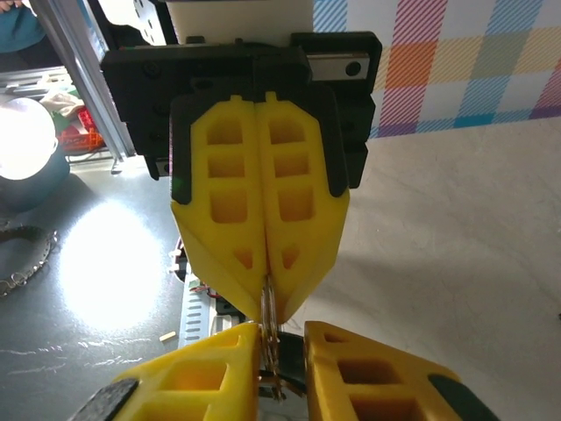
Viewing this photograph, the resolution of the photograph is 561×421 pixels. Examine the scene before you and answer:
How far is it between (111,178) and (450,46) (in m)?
0.705

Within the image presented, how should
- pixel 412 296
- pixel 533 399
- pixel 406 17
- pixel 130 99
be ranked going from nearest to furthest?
pixel 130 99, pixel 533 399, pixel 412 296, pixel 406 17

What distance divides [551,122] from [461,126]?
0.164 metres

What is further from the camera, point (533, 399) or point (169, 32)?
point (533, 399)

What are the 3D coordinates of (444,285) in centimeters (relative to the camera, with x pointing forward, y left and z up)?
(47.2, -23.2, -10.1)

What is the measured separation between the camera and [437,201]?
578 millimetres

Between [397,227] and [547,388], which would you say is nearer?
[547,388]

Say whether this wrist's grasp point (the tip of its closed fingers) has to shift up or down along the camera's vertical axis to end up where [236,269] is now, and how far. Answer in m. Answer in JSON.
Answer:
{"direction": "up", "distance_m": 0.020}

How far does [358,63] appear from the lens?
0.425ft

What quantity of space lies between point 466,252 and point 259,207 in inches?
19.82

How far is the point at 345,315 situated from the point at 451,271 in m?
0.168

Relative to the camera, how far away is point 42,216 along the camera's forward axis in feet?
2.066

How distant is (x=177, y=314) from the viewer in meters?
0.476

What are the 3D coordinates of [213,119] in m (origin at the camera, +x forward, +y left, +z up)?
(0.104, 0.019, 0.028)

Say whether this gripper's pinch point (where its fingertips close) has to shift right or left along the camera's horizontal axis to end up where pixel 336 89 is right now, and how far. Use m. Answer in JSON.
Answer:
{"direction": "right", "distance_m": 0.022}

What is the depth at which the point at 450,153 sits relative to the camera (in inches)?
25.88

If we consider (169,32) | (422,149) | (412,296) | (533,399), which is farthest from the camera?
(422,149)

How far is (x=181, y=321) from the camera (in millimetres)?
468

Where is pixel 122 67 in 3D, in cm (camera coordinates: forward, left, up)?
(11.4, 5.2, 4.8)

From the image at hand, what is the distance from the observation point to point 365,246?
0.528m

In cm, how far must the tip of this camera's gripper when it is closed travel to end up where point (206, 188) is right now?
4.7

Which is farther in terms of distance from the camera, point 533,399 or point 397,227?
point 397,227

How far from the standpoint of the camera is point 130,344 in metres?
0.451

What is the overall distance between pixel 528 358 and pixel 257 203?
1.513 ft

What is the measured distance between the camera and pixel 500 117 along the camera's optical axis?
0.773 m

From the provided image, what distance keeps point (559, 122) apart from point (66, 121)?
3.569 ft

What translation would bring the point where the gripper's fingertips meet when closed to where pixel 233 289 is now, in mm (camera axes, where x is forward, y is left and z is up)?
(1, 13, 14)
